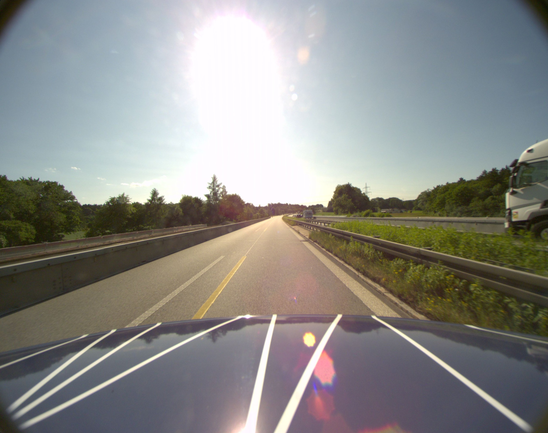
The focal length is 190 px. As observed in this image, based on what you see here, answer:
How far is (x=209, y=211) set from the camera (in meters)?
39.0

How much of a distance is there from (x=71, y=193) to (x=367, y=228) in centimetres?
9695

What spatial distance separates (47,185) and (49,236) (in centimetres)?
1593

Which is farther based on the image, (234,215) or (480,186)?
(480,186)

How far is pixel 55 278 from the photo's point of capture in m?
4.01

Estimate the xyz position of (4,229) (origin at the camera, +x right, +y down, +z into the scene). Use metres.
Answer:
(-58.75, 2.31, 41.78)

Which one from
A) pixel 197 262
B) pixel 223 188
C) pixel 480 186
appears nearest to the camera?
pixel 197 262

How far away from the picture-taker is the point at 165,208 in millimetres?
49708

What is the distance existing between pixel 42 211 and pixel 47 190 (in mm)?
9154

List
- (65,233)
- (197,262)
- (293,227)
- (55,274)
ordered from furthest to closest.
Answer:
1. (65,233)
2. (293,227)
3. (197,262)
4. (55,274)

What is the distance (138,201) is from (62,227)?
43.3 metres

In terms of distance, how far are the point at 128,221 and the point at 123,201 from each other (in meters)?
4.66

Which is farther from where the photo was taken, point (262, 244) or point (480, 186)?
point (480, 186)

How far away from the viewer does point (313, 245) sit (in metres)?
10.2

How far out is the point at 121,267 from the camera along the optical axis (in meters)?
5.70

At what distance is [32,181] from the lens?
2345 inches

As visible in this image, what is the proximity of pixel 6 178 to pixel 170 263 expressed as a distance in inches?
3012

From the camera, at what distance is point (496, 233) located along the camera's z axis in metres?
9.97

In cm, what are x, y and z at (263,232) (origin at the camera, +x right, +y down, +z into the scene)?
(-116, 136, 1880)

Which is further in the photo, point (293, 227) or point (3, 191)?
point (3, 191)

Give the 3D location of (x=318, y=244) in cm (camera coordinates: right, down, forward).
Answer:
(211, 124, 929)

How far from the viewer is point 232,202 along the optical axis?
45.8m

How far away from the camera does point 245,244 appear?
443 inches
